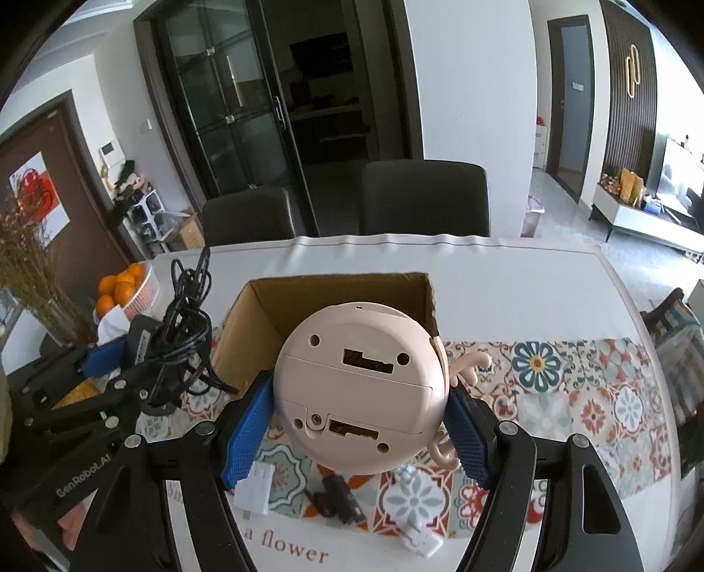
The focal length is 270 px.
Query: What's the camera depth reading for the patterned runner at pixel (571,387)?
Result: Approx. 30.5 cm.
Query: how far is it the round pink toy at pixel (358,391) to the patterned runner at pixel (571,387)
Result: Approx. 40.8 cm.
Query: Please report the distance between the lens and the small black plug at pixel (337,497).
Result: Approx. 25.7 cm.
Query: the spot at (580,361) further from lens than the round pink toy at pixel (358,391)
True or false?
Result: True.
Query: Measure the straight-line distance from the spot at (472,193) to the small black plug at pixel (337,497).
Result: Approx. 75.7 cm.
